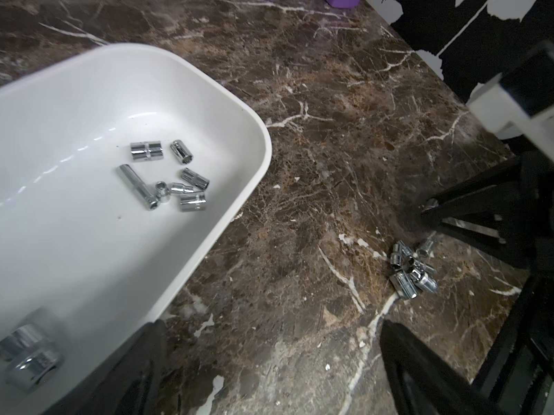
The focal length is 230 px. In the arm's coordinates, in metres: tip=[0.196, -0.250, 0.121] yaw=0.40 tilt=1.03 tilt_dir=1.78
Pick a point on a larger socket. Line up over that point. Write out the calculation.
Larger socket: pixel (27, 353)
Spot straight below the gripper: (236, 339)
Error right in the image ~ -0.122 m
Error up in the image ~ -0.008 m
Image right, in the arm's axes = (cos(yaw), sin(yaw)) = (cos(0.40), sin(0.40)) = (0.921, 0.389)
Image up, in the arm's axes = (-sin(yaw), cos(yaw)) = (-0.389, 0.921)
Move = error right * image right + error up * image up = -0.122 * (0.921, 0.389) + (-0.008) * (-0.389, 0.921) = (-0.109, -0.055) m
New position = tip + move = (0.196, -0.250) + (-0.109, -0.055) = (0.087, -0.305) m
Distance to move = sqrt((-0.109)**2 + (-0.055)**2) = 0.122 m
Lined up already (within 0.02 m)? 0.122 >= 0.02, so no
